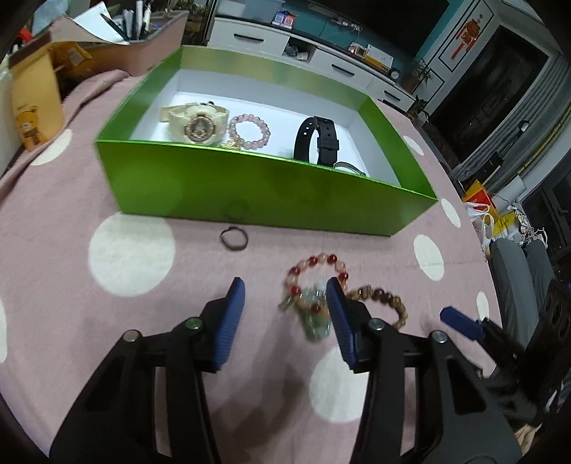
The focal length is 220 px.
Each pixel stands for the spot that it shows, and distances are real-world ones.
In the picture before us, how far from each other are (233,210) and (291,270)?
0.061 m

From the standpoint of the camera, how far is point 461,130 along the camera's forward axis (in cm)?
192.8

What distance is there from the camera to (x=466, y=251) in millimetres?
306

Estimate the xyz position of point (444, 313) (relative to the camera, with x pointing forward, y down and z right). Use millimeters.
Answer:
(163, 87, 159)

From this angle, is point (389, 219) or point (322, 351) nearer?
point (322, 351)

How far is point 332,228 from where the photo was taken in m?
0.196

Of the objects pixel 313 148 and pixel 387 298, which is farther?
pixel 313 148

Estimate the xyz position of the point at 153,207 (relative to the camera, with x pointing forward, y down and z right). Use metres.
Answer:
(0.137, -0.013, -0.094)

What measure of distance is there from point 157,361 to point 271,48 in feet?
6.166

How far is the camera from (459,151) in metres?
1.990

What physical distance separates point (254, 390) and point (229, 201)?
0.129 metres

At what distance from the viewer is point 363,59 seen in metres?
1.529

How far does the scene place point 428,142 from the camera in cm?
210.0

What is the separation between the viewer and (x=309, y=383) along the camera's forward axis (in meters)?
0.126

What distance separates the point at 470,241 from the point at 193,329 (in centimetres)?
50.0

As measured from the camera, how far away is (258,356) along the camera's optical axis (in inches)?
4.97

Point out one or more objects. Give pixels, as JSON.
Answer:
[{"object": "red bracelet", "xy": [316, 281]}]

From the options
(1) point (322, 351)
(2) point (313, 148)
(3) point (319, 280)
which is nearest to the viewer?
(1) point (322, 351)
